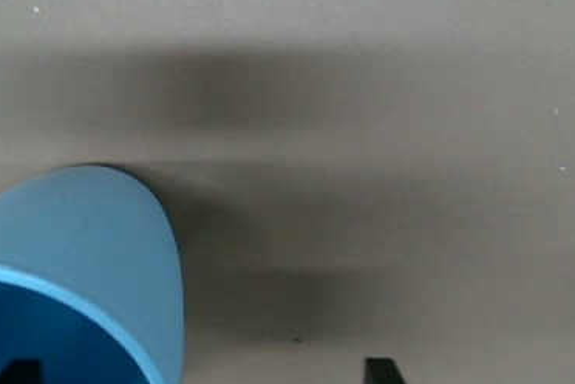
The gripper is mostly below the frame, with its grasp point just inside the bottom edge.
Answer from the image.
The gripper must shift which way to line up with the small light-blue tapered plastic cup, left or right? Tell me briefly.
Left, as far as I can tell.
What is the depth value of the small light-blue tapered plastic cup? Tell me briefly.
I'd estimate 11.7 centimeters.
